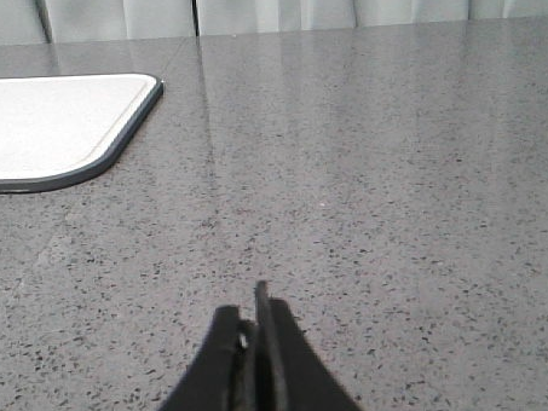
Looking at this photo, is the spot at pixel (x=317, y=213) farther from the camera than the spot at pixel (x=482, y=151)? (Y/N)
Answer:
N
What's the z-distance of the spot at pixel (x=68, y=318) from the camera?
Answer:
25.9 cm
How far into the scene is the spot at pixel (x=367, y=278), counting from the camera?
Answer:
27.7 cm
